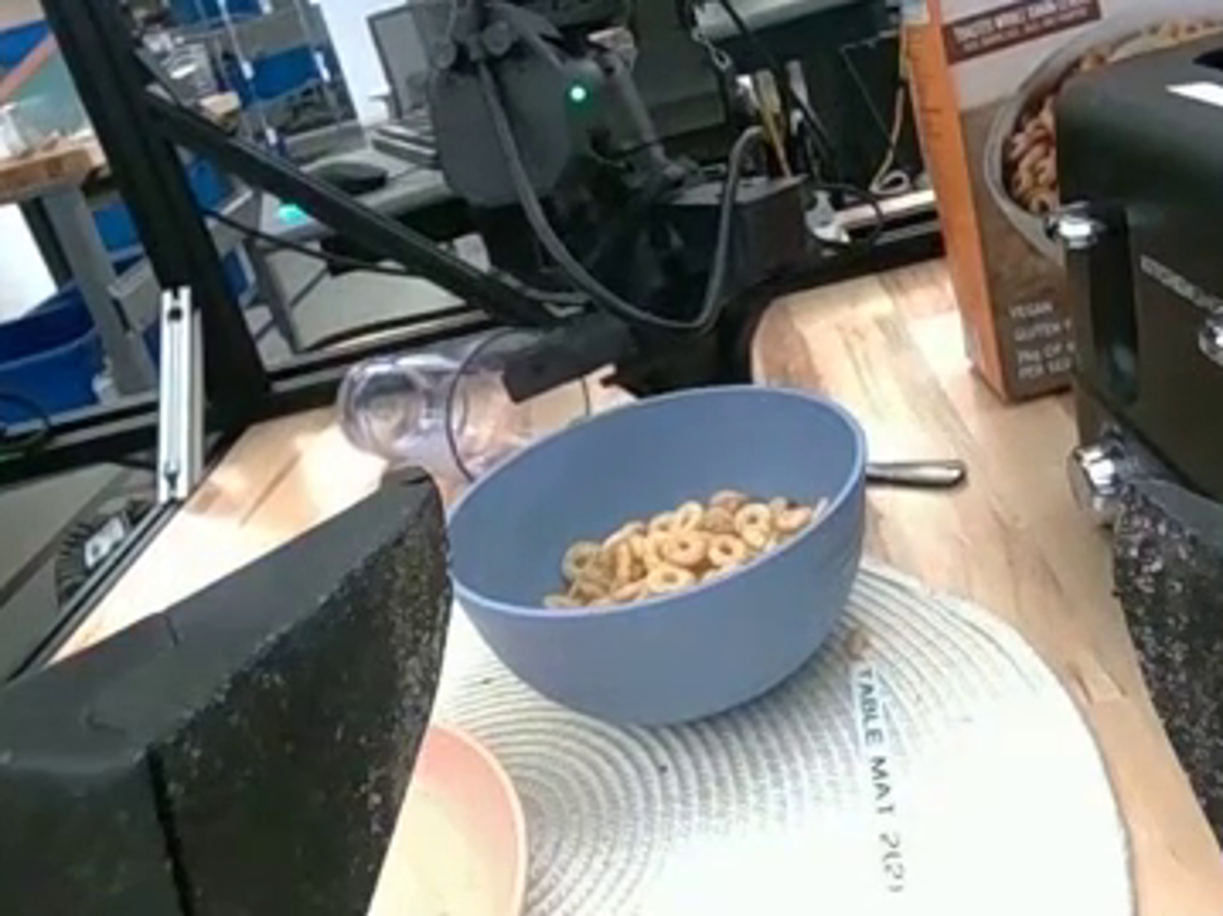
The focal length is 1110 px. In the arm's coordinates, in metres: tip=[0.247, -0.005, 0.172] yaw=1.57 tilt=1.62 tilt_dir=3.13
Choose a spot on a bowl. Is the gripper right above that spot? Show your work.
Bowl: at (662, 658)
Going straight down, the gripper lands: below the picture
Offset right in the picture ≈ -0.049 m
Offset up in the picture ≈ 0.178 m
Picture right, in the arm's axes = (cos(yaw), sin(yaw)) = (cos(1.57), sin(1.57)) = (0.001, 1.000)
Picture up, in the arm's axes = (-sin(yaw), cos(yaw)) = (-1.000, 0.001)
Move = offset right · picture right + offset up · picture up = -0.049 · (0.001, 1.000) + 0.178 · (-1.000, 0.001) = (-0.178, -0.049) m
Target = tip + move = (0.247, -0.005) + (-0.178, -0.049) = (0.069, -0.054) m
Distance to move = √((-0.178)² + (-0.049)²) = 0.185 m
Lined up (within 0.02 m)? 0.185 ≥ 0.02, so no
